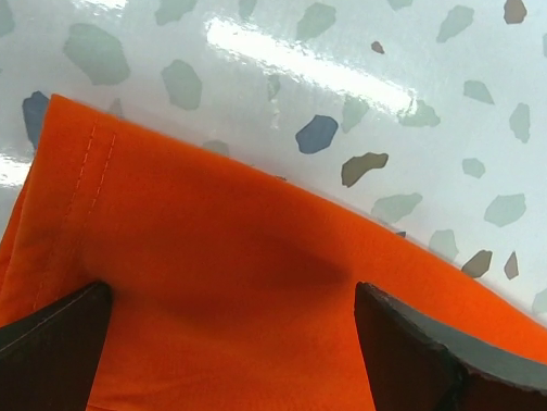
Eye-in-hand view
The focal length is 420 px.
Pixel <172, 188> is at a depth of 13.9 cm.
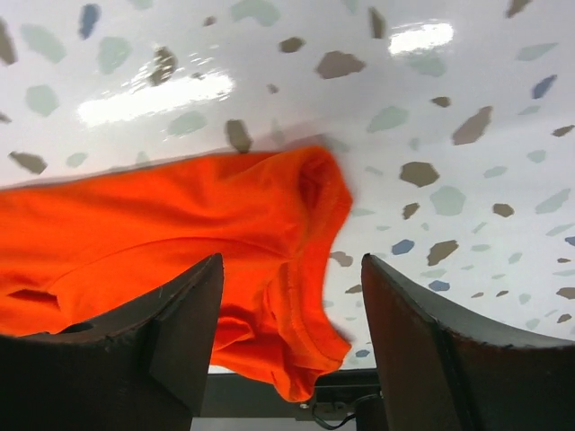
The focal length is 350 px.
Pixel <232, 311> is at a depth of 27.3 cm.
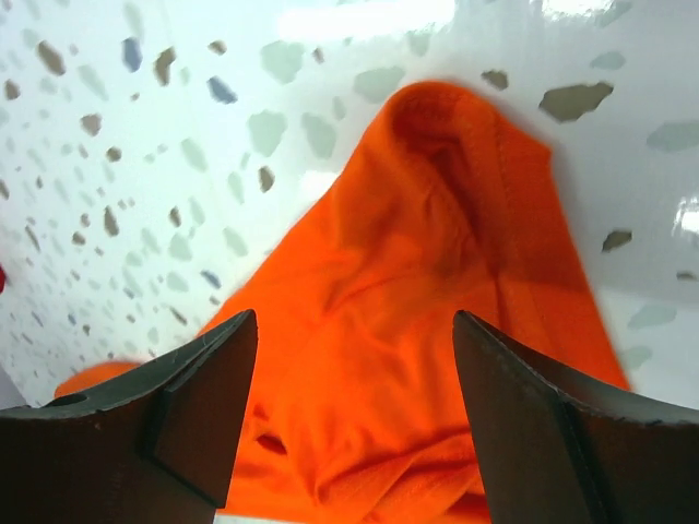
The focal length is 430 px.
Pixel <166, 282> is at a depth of 29.3 cm.
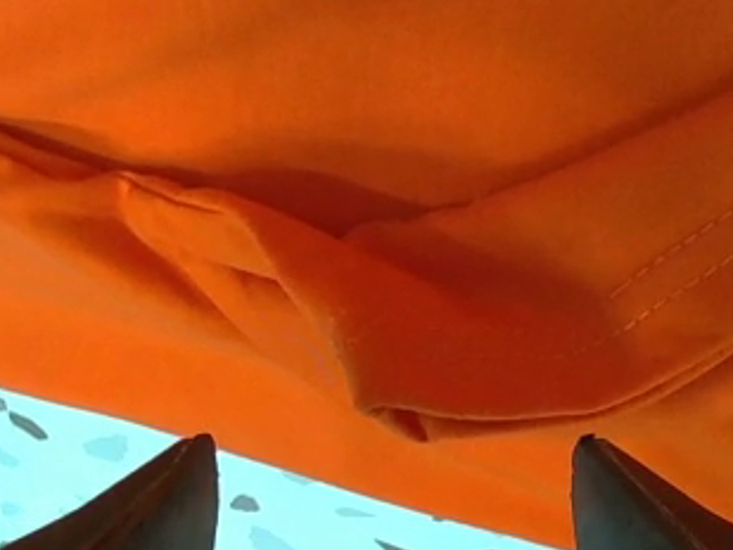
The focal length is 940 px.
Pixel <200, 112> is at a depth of 17.9 cm.
